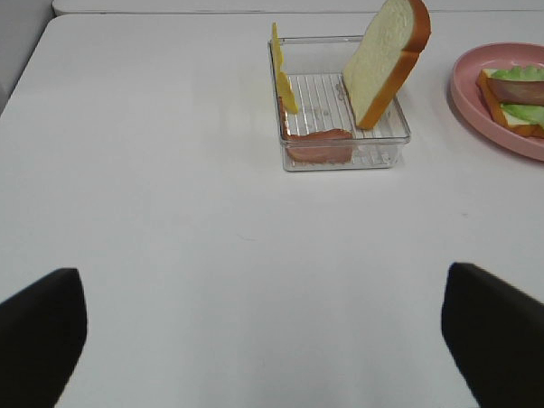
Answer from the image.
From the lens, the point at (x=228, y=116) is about 0.53 m away.
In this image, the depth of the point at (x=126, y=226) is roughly 0.43 m.
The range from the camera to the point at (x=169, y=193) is 0.45 m.
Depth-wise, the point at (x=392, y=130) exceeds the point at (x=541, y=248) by 0.07 m.
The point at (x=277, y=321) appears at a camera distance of 0.37 m.
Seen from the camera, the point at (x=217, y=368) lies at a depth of 0.35 m.
